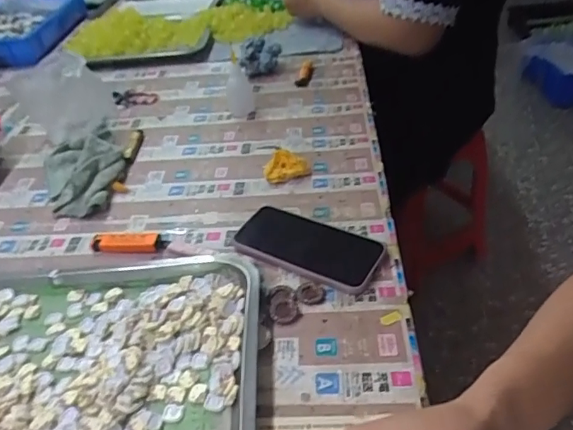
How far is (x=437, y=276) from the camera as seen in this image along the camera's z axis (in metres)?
1.350

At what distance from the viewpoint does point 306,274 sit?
0.516m

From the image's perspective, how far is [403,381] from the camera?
421 mm

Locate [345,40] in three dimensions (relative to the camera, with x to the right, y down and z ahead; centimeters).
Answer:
(11.3, -33.2, 95.0)

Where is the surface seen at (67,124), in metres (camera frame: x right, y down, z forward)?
(-0.354, -0.147, 0.806)

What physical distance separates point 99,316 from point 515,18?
261.1 centimetres

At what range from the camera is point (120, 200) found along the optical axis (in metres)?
0.665

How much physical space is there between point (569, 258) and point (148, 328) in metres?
1.426

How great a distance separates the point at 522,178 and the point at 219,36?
122.9 cm

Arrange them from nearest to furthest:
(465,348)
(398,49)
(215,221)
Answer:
(215,221) → (398,49) → (465,348)

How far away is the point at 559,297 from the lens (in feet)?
1.193

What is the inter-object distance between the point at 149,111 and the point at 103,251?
1.235 ft

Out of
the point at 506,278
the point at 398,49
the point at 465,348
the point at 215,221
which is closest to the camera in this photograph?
the point at 215,221

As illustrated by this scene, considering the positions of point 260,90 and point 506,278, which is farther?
point 506,278

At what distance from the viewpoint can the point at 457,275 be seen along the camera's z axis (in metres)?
1.377

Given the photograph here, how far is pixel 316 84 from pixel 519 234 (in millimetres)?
1072

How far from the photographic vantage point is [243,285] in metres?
0.501

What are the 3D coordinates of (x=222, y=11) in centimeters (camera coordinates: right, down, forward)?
(-14.3, -45.1, 110.5)

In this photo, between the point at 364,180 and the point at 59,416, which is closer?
the point at 59,416

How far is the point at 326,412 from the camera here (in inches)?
15.94

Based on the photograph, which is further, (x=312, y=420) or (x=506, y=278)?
(x=506, y=278)

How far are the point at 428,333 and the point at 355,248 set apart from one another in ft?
2.894

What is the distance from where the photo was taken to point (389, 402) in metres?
0.409
